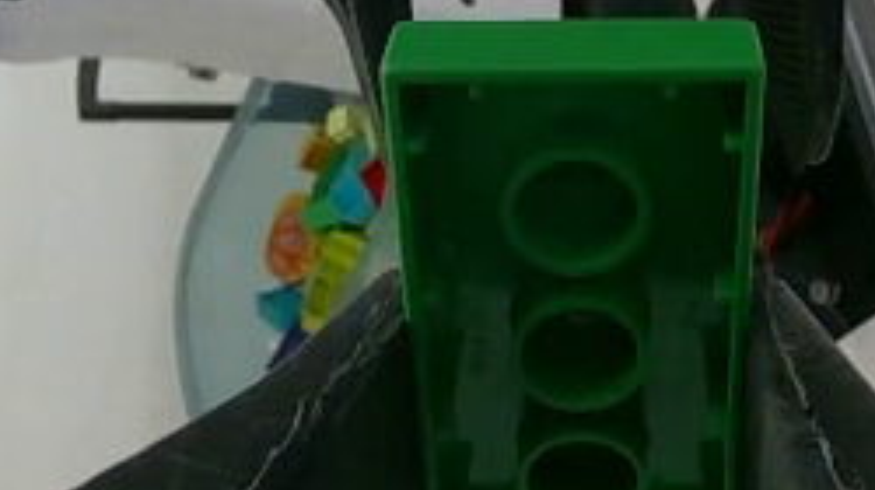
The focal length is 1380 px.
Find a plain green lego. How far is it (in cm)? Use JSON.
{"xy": [575, 159], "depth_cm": 11.9}
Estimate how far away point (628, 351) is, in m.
0.136
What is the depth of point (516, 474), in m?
0.141
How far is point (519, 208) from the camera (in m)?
0.124
